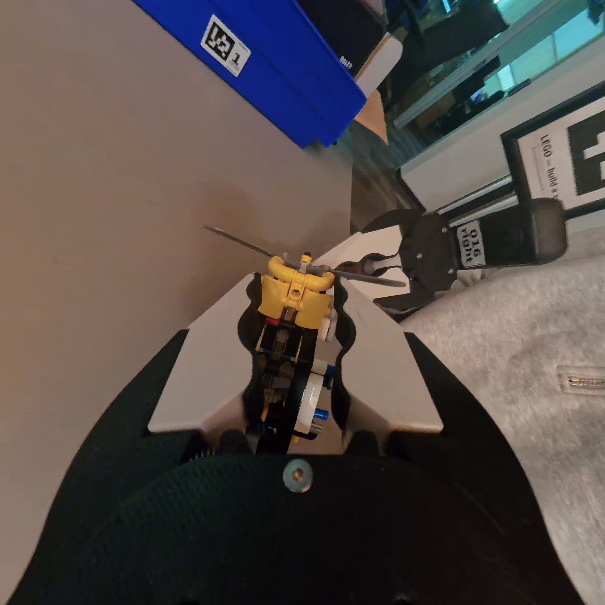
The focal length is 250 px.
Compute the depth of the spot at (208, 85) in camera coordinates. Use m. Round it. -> ~0.26 m
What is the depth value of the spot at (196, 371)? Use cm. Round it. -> ~8 cm
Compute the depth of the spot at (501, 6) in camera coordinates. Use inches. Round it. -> ~181 in
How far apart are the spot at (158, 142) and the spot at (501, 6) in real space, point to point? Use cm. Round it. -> ~777 cm
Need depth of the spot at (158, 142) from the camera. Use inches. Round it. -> ~8 in
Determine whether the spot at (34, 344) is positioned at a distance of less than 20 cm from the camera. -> yep
